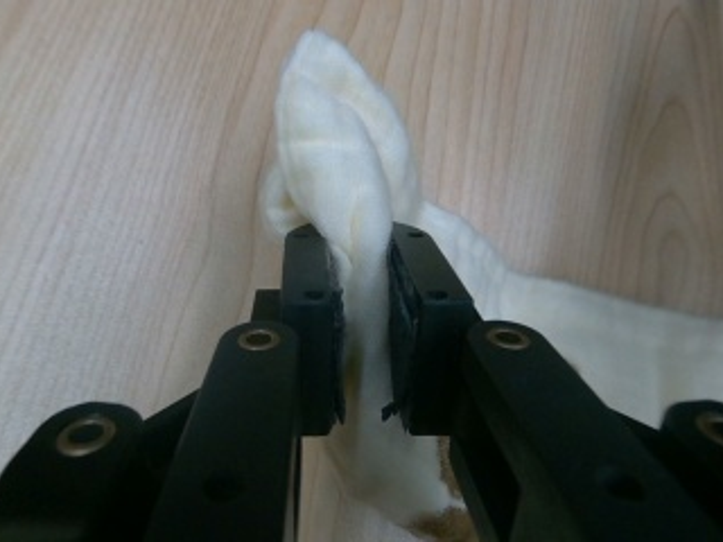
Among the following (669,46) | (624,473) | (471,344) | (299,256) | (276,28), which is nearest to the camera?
(624,473)

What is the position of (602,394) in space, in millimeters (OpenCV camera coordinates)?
(63, 33, 135)

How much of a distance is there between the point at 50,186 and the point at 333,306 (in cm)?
10.2

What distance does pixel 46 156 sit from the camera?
13.6 cm

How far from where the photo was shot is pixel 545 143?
0.166 metres

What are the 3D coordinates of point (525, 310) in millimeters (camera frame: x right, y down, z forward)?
(45, 11, 139)

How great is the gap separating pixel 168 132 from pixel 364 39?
7.3 cm

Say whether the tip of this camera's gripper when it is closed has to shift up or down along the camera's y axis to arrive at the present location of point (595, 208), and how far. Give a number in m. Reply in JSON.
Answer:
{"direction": "up", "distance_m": 0.022}

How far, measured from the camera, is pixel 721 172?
17.5 centimetres

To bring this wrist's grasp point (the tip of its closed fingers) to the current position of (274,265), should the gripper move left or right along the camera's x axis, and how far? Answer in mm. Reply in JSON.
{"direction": "left", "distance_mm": 25}

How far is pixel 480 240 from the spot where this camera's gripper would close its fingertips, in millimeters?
46

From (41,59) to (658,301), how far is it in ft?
0.672

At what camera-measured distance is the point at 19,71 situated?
0.141 m

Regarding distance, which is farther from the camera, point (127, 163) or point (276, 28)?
point (276, 28)

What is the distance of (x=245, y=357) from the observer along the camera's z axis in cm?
7.0

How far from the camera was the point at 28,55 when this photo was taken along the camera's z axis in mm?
143

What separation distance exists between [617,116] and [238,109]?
12.8 cm

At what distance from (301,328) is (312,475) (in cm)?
5.9

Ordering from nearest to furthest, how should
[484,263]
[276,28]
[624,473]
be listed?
1. [624,473]
2. [484,263]
3. [276,28]

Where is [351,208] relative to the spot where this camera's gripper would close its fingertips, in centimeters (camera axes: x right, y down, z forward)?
(-0.2, -1.5, -1.0)

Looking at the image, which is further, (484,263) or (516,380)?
(484,263)

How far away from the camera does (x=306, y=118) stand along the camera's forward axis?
0.103 meters

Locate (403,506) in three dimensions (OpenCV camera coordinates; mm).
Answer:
(9, 51, 107)

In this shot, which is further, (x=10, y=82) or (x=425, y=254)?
(x=10, y=82)

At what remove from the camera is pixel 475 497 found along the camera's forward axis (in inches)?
2.89

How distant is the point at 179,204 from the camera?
13.9 centimetres

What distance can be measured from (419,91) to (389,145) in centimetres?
5.3
